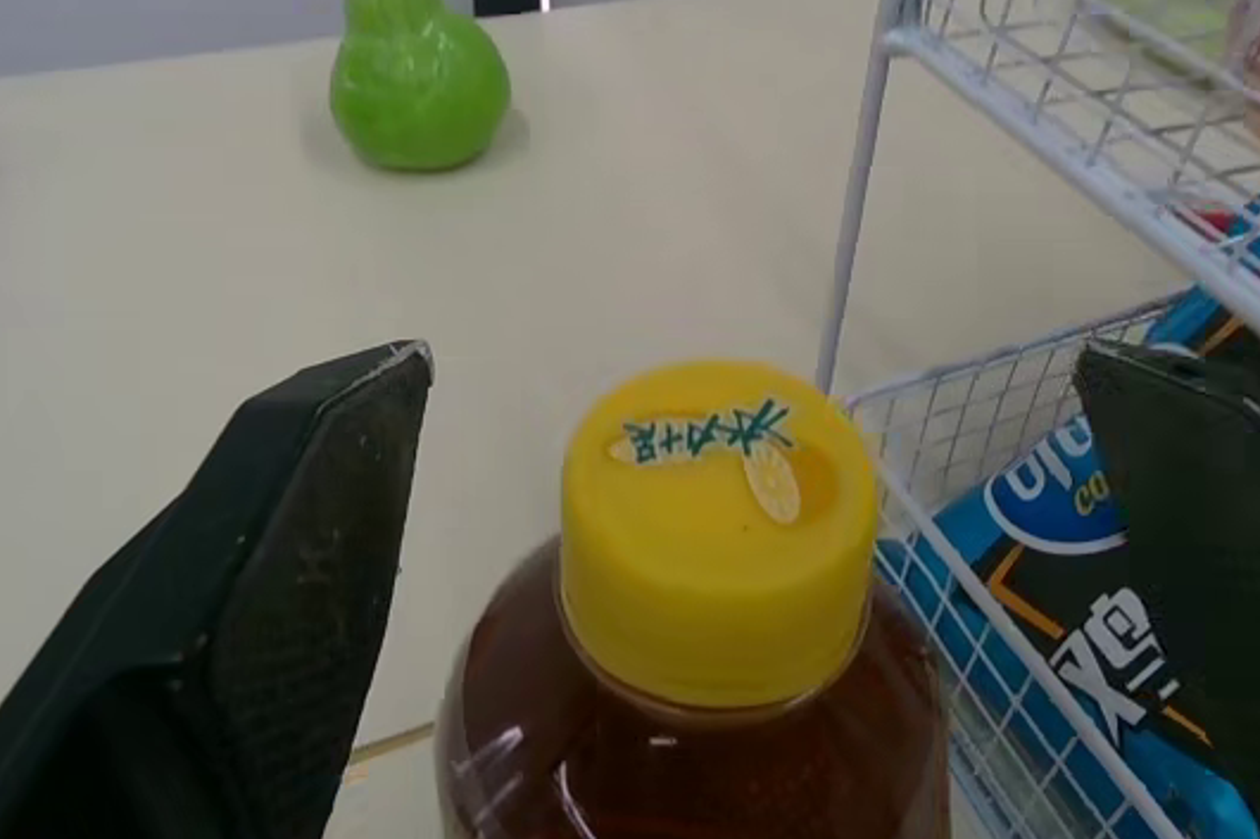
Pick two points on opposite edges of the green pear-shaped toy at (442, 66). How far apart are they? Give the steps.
Actual size ≈ 6.8 cm
Edge pixels: (340, 50), (507, 77)
Size in the image = sqrt((507 - 340)^2 + (77 - 50)^2) = 169 px
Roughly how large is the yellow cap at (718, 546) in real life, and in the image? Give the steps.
Actual size ≈ 3.0 cm
Edge pixels: (713, 707), (724, 362)
Size in the image = sqrt((724 - 713)^2 + (707 - 362)^2) = 345 px
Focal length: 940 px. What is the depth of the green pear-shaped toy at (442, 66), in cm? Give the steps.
Depth = focal length * actual size / size in the image = 940 * 6.8 / 169 = 37.8 cm
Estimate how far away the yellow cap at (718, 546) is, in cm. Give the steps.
Depth = focal length * actual size / size in the image = 940 * 3.0 / 345 = 8.2 cm
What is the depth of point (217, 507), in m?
0.064
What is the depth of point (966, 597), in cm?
19.7
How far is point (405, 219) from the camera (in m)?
0.375
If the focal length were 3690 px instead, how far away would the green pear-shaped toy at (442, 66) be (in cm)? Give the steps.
Depth = focal length * actual size / size in the image = 3690 * 6.8 / 169 = 148.5 cm
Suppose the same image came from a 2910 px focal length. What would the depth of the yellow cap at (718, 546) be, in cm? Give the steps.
Depth = focal length * actual size / size in the image = 2910 * 3.0 / 345 = 25.3 cm
